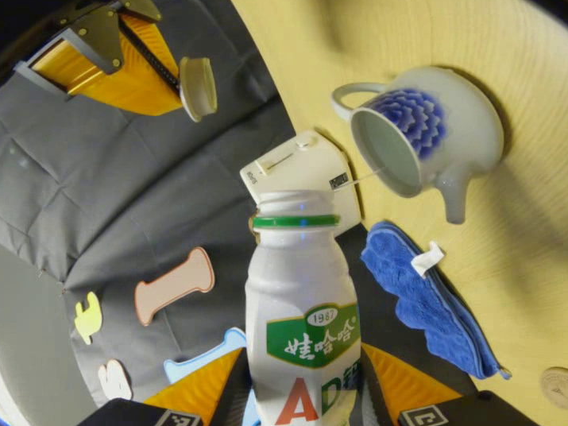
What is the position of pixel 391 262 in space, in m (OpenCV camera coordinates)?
(0.177, 0.090, 0.385)

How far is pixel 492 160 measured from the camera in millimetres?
99

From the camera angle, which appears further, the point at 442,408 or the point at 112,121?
the point at 112,121

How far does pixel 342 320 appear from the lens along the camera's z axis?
9.5 cm

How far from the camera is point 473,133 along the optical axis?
9.2cm

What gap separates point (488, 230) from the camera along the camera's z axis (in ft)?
0.57

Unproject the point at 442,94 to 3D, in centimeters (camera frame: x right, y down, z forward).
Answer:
(7.5, -6.9, 9.3)

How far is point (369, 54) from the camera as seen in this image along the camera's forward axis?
0.566 ft

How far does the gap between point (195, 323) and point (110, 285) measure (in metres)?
0.36

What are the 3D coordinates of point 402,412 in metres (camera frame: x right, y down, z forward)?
(0.041, 0.078, 0.055)

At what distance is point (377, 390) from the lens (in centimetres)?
7.6

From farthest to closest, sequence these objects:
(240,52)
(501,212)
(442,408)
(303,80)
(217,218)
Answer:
1. (217,218)
2. (240,52)
3. (303,80)
4. (501,212)
5. (442,408)

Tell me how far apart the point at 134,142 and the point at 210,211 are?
326 mm

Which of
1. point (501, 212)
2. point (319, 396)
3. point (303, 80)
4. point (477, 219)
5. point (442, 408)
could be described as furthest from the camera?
point (303, 80)

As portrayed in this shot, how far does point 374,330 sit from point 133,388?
0.76 metres

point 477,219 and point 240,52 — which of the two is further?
point 240,52

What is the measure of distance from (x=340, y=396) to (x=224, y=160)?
63.9cm

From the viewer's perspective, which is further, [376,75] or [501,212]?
[376,75]

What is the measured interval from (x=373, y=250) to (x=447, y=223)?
0.20 meters

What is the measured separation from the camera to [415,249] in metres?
0.33

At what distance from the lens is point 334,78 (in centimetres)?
25.4

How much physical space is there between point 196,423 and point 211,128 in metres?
0.65

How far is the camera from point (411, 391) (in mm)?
70
